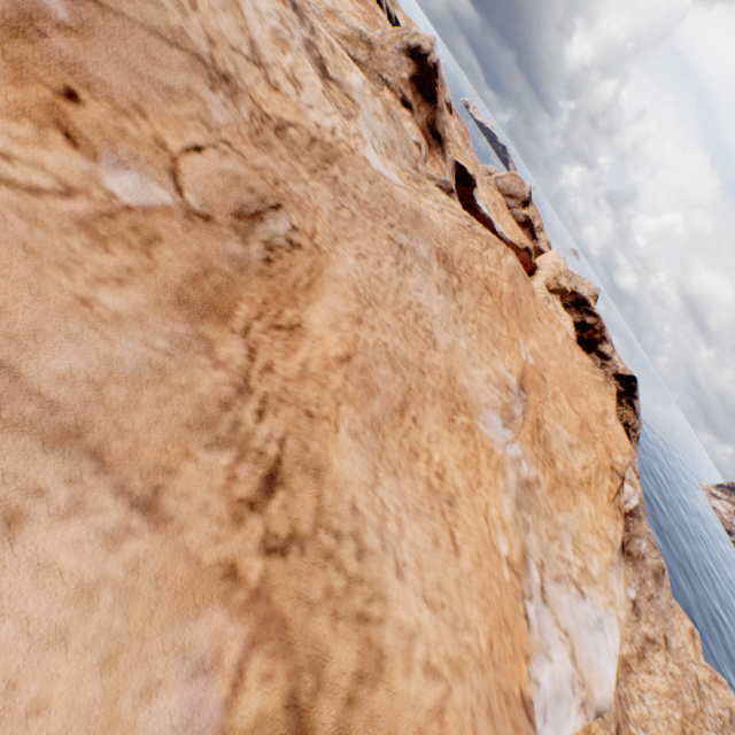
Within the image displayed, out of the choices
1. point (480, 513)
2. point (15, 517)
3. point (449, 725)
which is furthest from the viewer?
point (480, 513)

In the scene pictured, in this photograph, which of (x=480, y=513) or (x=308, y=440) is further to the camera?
(x=480, y=513)

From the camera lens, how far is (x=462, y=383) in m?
6.77

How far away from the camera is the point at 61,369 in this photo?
264 cm

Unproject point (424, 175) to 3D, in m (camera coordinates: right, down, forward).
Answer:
(2.01, -6.80, 13.00)

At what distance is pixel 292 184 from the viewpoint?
575cm

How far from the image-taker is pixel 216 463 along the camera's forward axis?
10.6 ft

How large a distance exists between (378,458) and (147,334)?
284 cm

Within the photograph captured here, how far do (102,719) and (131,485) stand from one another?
135cm

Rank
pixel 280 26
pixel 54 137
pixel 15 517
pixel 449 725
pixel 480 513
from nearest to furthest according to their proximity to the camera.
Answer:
pixel 15 517
pixel 449 725
pixel 54 137
pixel 480 513
pixel 280 26

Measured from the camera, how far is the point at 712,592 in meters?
70.1

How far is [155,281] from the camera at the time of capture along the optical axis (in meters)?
3.69

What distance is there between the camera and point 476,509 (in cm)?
519

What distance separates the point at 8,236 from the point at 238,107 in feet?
13.1

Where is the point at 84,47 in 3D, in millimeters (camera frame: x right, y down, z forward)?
(-2886, -3260, 3746)

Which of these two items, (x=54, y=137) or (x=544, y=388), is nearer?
(x=54, y=137)

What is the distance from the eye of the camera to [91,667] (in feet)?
7.01

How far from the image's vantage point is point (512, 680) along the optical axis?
3.93 m

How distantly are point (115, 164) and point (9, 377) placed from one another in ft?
8.49

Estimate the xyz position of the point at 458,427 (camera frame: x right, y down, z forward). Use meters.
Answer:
(1.53, 1.01, 6.18)

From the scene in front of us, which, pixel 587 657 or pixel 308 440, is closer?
pixel 308 440

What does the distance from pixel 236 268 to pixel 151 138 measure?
5.32 feet

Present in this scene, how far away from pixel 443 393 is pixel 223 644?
15.6ft
